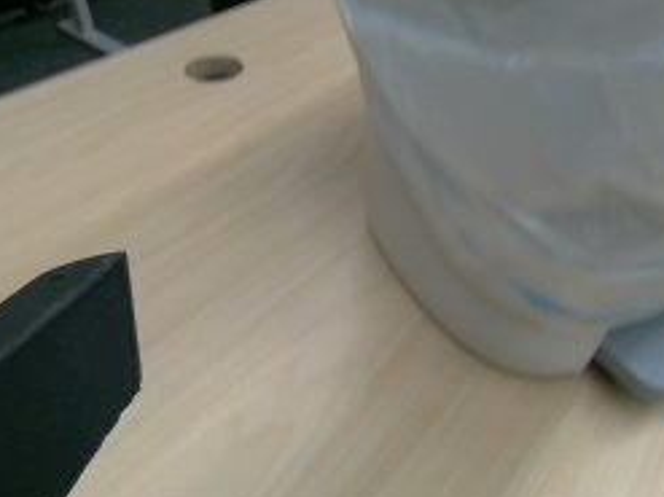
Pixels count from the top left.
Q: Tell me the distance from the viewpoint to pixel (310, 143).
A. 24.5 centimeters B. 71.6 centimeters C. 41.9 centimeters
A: C
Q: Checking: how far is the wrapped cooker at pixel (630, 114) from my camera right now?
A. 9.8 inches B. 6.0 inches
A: B
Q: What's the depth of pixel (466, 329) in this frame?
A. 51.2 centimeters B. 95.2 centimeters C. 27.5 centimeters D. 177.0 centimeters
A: C
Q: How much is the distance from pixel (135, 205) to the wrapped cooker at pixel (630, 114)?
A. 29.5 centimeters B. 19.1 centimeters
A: A
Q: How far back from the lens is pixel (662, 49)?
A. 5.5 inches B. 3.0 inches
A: A
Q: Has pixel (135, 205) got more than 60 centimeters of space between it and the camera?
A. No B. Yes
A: A
